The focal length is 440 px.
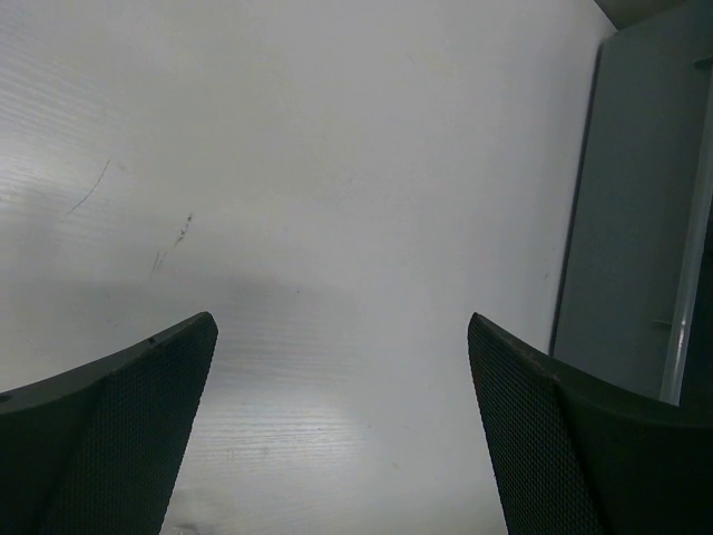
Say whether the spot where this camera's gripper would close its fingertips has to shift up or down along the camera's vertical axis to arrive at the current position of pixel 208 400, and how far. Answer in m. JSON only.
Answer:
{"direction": "down", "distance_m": 0.068}

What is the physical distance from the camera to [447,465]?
444 millimetres

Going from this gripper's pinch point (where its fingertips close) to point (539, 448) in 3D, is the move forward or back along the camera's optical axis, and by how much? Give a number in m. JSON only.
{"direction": "back", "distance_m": 0.061}

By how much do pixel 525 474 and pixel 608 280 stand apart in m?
0.472

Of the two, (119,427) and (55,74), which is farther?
(55,74)

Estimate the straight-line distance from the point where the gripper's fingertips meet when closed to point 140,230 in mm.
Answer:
163

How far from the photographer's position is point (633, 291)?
0.467 m

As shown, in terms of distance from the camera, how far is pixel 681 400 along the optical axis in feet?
1.528

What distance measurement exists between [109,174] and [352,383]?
0.231 m

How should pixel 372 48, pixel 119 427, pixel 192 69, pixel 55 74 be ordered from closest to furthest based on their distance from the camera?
pixel 119 427
pixel 55 74
pixel 192 69
pixel 372 48

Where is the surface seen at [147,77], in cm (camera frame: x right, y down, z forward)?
(-12.0, -11.1, 24.8)

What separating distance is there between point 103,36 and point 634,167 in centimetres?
51.7

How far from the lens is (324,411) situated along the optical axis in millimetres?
345

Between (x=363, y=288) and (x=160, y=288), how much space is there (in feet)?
0.512

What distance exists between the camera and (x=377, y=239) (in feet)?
1.187

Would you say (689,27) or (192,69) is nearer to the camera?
(192,69)

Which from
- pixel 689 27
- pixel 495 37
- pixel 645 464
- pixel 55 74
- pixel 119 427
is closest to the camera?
pixel 645 464

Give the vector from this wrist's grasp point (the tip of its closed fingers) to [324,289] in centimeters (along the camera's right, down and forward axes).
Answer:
(-1.8, -0.3, 18.6)

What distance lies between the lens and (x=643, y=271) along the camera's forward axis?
0.461m

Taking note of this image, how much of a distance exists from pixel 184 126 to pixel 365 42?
0.531 feet

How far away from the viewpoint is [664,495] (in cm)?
5.7

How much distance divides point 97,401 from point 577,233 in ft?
1.857

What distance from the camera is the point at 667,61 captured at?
1.562 ft

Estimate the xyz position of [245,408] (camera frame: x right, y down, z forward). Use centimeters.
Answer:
(-7.7, 9.5, 30.4)

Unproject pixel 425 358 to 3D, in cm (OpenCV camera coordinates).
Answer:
(6.4, 8.1, 41.0)

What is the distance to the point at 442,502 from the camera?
0.446 m

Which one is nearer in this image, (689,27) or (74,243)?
(74,243)
